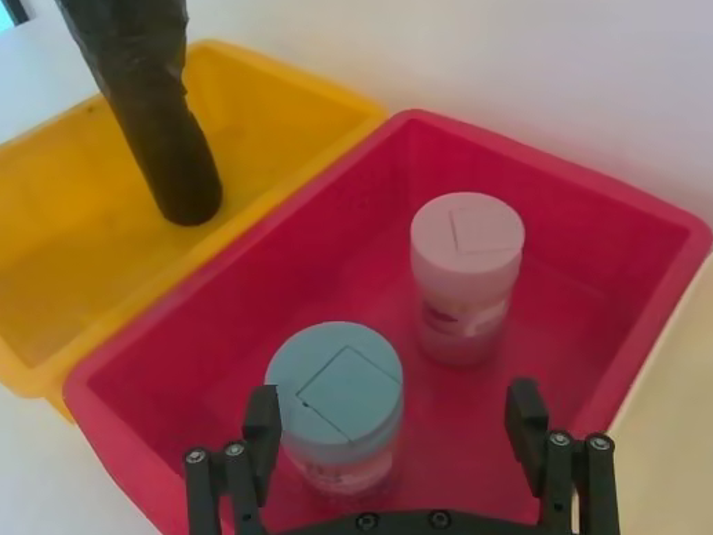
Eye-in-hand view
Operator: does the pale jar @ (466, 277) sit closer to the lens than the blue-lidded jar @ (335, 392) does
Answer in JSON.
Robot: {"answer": false}
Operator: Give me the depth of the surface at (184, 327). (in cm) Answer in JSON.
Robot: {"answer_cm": 24.7}
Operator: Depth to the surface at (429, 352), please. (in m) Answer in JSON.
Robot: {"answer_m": 0.283}
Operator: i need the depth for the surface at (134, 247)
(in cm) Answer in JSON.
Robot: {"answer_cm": 35.7}
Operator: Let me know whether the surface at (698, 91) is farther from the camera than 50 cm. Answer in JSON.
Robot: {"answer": false}
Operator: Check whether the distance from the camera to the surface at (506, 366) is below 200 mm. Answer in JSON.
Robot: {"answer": false}
